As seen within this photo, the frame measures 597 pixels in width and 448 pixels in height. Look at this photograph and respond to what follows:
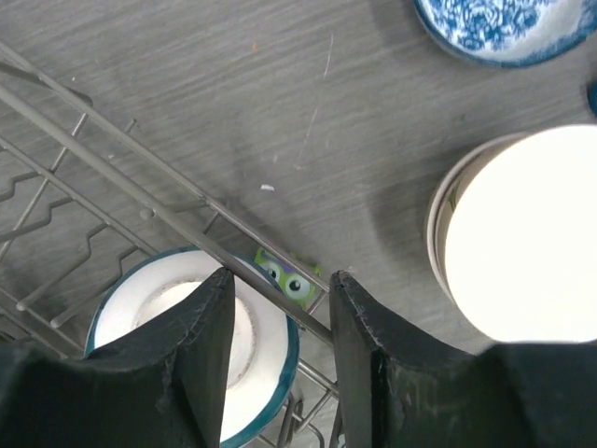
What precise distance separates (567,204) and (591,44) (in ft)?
0.51

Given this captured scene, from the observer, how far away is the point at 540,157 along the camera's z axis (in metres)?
0.19

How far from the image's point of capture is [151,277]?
18.1cm

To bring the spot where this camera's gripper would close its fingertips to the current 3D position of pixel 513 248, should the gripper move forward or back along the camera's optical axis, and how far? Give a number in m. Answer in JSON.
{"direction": "forward", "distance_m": 0.052}

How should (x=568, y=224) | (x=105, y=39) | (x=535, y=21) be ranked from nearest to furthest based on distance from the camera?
1. (x=568, y=224)
2. (x=535, y=21)
3. (x=105, y=39)

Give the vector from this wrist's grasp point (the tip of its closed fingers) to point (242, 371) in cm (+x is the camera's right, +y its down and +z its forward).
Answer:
(-1.8, 4.4, 2.4)

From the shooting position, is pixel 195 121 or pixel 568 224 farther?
pixel 195 121

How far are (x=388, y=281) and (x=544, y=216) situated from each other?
124 mm

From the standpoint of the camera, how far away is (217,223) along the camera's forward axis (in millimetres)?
303

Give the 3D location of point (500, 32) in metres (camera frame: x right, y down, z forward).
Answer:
(0.132, -0.126, 0.267)

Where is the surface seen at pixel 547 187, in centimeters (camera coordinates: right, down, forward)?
(11.9, -1.8, 19.5)

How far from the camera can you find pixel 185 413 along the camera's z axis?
0.07 meters

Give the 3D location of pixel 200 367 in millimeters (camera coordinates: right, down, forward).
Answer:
(-20, 29, 82)

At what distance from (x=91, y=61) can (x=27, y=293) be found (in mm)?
189

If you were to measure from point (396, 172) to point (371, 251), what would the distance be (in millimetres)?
60

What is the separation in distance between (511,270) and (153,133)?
25.2 centimetres

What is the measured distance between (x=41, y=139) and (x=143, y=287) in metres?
0.20

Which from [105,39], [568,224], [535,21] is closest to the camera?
[568,224]

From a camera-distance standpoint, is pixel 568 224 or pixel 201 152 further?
pixel 201 152

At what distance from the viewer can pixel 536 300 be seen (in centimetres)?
20.8

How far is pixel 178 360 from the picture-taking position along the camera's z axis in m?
0.07

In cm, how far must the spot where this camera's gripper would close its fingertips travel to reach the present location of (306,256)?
15.2

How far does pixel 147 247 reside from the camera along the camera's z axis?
29.6cm

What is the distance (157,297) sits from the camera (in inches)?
6.99

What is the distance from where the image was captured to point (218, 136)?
296 millimetres

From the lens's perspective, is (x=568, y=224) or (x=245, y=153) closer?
(x=568, y=224)

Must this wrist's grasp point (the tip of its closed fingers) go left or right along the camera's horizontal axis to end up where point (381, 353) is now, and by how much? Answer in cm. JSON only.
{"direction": "right", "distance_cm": 2.1}
